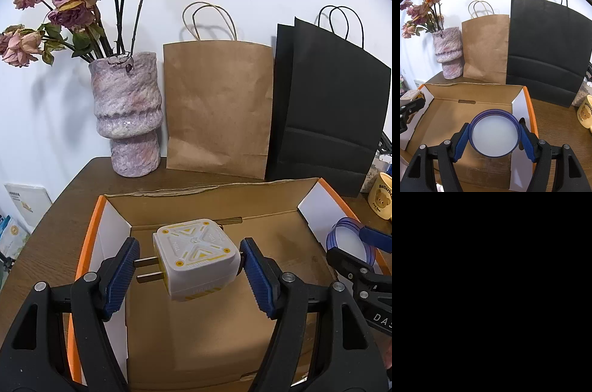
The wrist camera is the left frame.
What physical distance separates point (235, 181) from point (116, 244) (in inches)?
9.56

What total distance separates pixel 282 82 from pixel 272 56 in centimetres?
5.8

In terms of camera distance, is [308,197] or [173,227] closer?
[173,227]

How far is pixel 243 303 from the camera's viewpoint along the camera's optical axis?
17.9 centimetres

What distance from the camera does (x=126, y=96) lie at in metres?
0.247

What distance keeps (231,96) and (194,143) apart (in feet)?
0.380

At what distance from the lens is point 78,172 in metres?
0.495

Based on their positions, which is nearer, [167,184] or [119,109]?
[119,109]

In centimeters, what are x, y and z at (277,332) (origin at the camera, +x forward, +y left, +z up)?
(4.5, -2.7, -4.5)

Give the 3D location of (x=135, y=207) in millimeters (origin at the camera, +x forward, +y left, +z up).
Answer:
(232, 78, -15)

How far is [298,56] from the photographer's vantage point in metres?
0.191

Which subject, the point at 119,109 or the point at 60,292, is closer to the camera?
the point at 60,292

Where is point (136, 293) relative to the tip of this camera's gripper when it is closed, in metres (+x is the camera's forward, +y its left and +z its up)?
(0.053, 0.062, -0.081)

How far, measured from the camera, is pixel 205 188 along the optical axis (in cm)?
23.1

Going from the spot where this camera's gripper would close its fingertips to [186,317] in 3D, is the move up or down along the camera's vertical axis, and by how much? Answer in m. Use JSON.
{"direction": "down", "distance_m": 0.098}

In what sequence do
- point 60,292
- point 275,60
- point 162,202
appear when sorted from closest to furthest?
1. point 60,292
2. point 162,202
3. point 275,60

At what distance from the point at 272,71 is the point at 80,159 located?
21.12 inches

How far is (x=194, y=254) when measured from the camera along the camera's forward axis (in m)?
0.097

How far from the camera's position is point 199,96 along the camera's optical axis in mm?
298

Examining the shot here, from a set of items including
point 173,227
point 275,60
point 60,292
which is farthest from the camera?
point 275,60

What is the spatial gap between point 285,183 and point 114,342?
28.5 cm

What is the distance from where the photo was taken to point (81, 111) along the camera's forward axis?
14.66 inches

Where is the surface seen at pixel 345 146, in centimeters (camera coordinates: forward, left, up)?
(26.4, -29.1, 9.3)

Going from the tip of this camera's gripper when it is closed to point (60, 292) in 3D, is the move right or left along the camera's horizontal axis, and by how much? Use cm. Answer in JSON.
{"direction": "left", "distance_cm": 5.6}

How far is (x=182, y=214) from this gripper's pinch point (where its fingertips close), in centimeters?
12.3

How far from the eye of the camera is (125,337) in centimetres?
14.1
